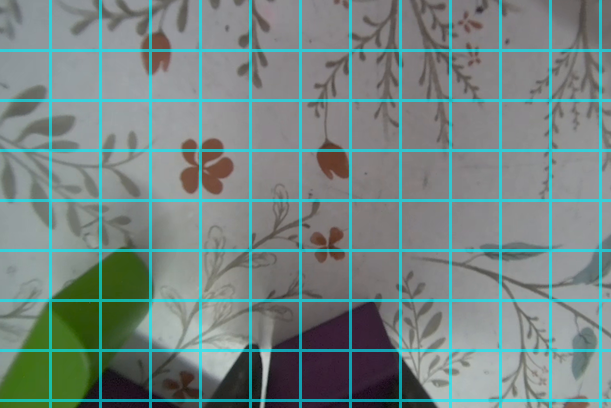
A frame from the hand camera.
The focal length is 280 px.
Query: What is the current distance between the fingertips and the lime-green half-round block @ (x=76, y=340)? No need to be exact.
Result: 7 cm
